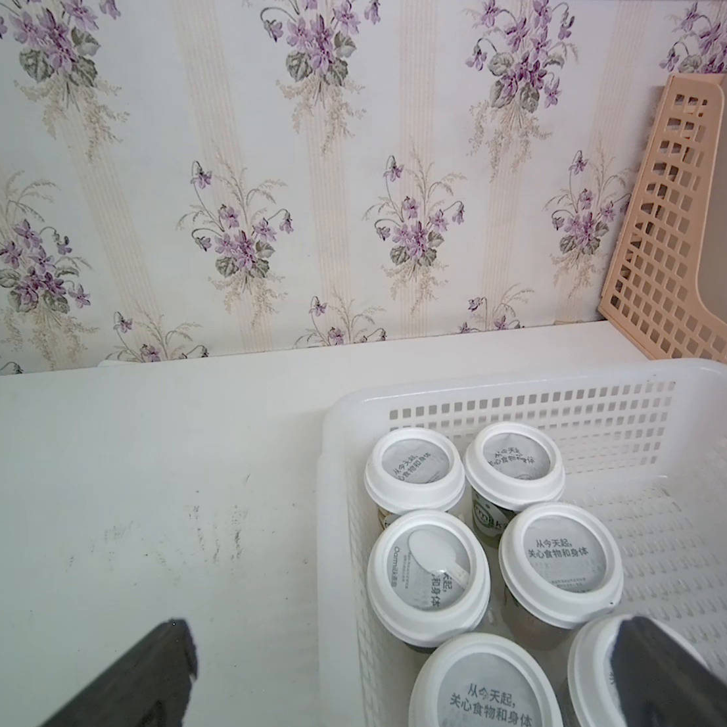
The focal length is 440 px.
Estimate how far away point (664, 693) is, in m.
0.078
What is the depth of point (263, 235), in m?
0.519
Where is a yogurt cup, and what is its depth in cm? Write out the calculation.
Pixel: (486, 724)
Opposite edges: (409, 711), (559, 711)
Span in pixels = 559 − 409 = 150 px
Real span ≈ 6.8 cm
Depth = focal length × real span ÷ span in pixels = 440 × 6.8 ÷ 150 = 19.9 cm
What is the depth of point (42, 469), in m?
0.410
